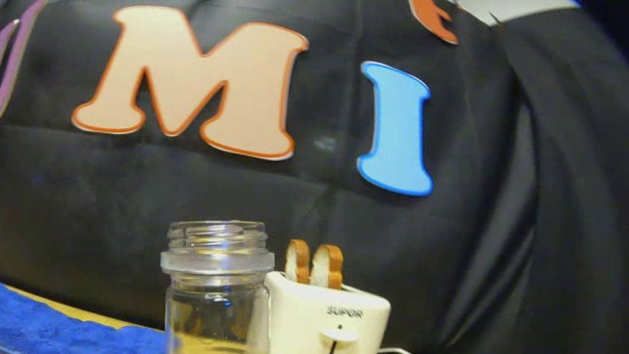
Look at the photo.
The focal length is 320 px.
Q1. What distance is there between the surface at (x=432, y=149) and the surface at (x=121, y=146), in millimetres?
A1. 605 millimetres

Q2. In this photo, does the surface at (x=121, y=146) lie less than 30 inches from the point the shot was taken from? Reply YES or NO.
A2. YES

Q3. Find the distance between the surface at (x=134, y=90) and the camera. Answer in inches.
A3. 18.3 inches

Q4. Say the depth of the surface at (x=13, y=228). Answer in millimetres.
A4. 363 millimetres

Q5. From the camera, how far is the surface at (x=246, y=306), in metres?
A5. 0.095 metres

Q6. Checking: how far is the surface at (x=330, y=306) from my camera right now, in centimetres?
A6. 27.5 centimetres

